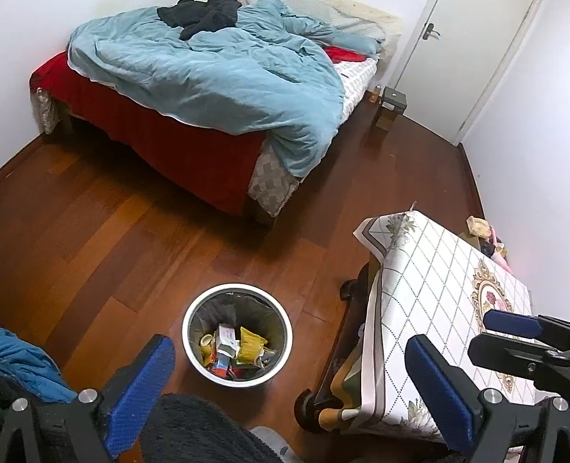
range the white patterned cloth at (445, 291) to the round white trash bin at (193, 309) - 59.2 centimeters
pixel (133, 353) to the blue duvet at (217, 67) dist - 90.6 centimeters
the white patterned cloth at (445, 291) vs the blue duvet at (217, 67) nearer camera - The white patterned cloth
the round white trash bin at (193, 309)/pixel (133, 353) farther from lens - Pixel (133, 353)
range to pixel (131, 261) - 89.2 centimeters
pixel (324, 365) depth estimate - 83.4 centimeters
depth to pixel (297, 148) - 75.9 centimeters
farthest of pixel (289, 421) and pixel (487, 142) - Pixel (487, 142)
